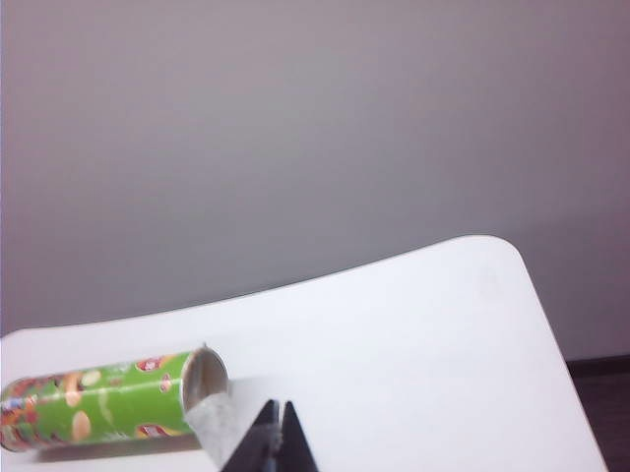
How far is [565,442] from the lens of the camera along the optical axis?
0.286 metres

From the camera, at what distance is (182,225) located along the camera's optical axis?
2.983 feet

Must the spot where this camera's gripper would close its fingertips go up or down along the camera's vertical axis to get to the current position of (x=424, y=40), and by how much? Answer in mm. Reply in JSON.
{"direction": "up", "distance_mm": 315}

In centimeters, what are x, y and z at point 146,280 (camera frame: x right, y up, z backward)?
(-39.5, -10.5, -101.6)

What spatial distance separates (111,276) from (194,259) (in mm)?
219

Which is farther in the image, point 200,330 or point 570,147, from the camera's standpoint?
point 570,147

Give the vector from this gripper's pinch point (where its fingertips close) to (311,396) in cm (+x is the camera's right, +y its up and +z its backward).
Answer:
(0.1, -10.1, -28.5)

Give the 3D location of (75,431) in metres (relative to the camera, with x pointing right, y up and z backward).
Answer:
(-0.208, -0.167, -0.381)

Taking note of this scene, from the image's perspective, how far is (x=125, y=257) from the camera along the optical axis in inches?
38.62

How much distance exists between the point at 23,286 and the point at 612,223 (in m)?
1.260

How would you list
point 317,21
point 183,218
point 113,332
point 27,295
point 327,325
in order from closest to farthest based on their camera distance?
point 327,325
point 113,332
point 317,21
point 183,218
point 27,295

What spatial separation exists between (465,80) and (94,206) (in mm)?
731

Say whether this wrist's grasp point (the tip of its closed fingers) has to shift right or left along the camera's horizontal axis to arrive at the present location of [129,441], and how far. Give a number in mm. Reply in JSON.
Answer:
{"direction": "left", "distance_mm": 164}

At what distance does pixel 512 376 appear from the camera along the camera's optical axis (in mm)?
336

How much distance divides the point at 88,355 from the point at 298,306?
272mm

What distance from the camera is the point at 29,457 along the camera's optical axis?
1.416 feet

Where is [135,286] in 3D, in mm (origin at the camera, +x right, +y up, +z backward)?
(-425, -120, -1031)

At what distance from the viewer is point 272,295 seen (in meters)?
0.518

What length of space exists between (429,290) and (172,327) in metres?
0.302

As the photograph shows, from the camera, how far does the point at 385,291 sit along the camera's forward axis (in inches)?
18.04

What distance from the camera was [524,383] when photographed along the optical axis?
329 millimetres

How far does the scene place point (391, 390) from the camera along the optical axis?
361mm

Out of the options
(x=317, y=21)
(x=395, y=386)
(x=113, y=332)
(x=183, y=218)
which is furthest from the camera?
(x=183, y=218)

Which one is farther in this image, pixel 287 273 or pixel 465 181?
pixel 287 273

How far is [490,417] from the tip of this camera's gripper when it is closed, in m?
0.271

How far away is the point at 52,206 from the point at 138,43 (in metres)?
0.422

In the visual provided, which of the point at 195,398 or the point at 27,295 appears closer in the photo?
the point at 195,398
